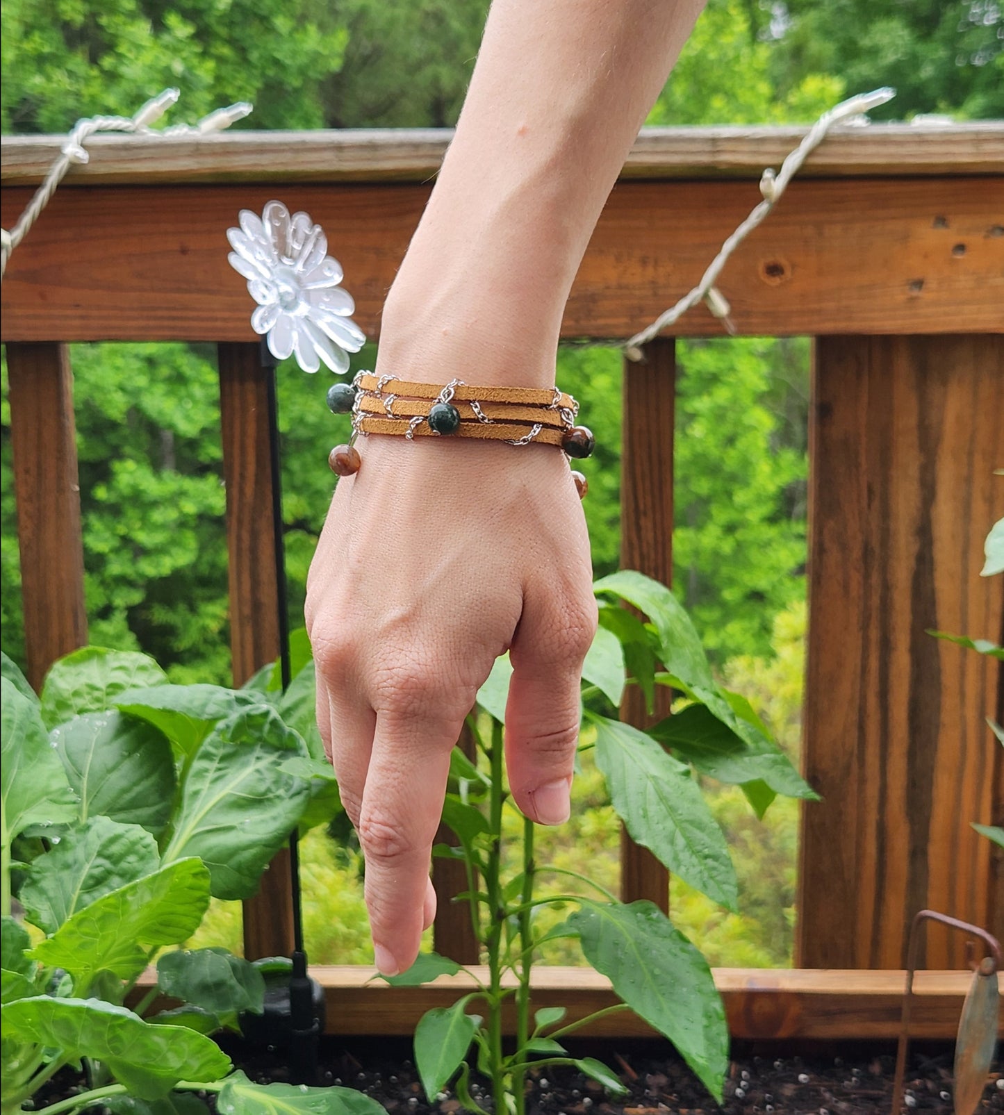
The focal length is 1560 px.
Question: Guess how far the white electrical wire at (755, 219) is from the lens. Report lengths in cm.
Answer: The depth is 125.8 centimetres.

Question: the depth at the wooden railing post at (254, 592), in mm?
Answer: That's 1406 millimetres.

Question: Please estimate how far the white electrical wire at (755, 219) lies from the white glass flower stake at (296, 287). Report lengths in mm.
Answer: Just about 404 millimetres.

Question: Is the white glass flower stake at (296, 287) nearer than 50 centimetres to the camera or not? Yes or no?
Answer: no

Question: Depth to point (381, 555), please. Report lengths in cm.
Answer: I'd estimate 84.8 centimetres.

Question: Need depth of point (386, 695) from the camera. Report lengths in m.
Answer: It's 0.840 metres away.

